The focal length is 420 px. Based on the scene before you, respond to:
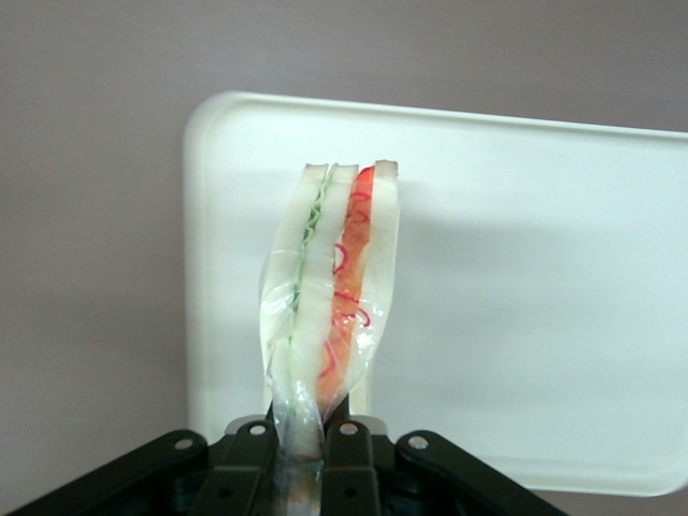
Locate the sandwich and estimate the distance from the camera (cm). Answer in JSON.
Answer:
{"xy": [334, 270], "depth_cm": 14.5}

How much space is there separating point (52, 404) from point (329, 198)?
0.961ft

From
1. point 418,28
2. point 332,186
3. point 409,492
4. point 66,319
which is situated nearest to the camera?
point 409,492

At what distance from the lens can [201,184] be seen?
269 mm

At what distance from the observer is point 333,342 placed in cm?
13.2

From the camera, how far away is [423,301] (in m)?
0.289

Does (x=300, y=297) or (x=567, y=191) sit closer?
(x=300, y=297)

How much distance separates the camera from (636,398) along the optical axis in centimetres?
30.8

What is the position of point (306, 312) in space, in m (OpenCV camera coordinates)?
(-0.013, 0.016, 0.135)

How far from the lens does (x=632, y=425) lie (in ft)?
1.030

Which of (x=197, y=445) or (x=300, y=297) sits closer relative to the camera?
(x=197, y=445)

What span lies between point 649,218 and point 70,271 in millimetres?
393

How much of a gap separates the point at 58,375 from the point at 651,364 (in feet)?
1.431

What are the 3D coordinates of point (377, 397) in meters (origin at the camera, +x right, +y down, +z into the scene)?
(0.023, 0.099, 0.309)

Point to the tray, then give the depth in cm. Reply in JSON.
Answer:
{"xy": [538, 280], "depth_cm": 28.4}

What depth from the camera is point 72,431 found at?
0.321 metres

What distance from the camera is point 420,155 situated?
0.263 meters

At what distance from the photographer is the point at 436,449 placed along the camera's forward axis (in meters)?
0.106

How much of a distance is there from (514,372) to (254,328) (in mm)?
191
